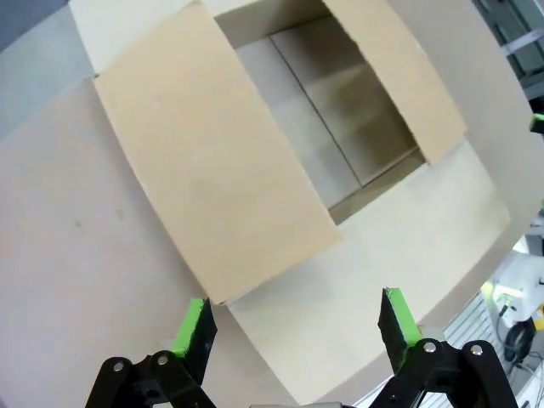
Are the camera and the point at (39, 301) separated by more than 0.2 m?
Yes.

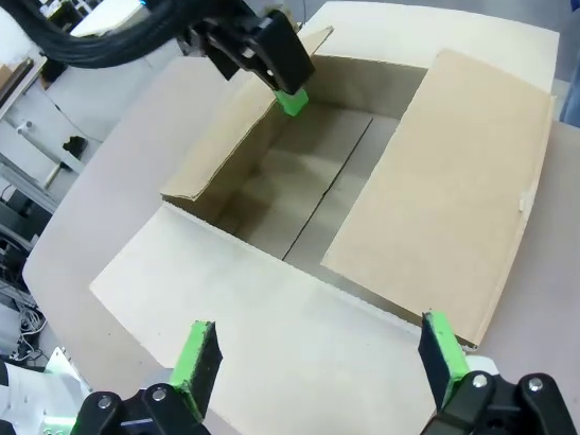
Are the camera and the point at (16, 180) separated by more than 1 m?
Yes.

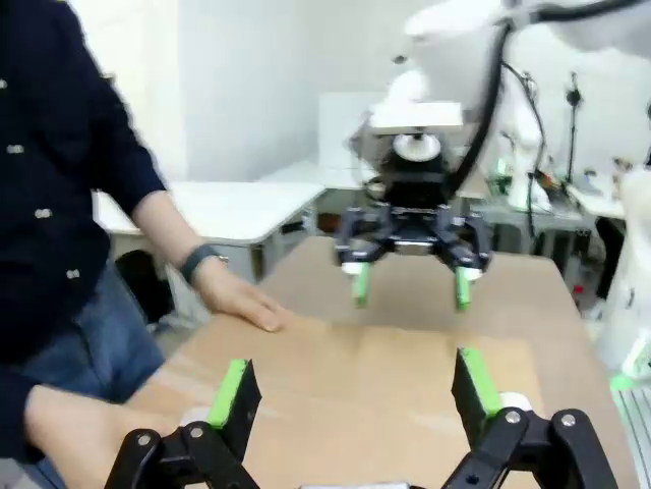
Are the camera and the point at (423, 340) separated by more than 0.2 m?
Yes.

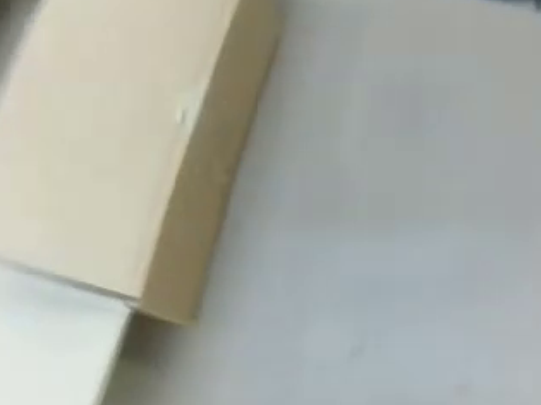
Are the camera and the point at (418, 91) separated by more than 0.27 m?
Yes.

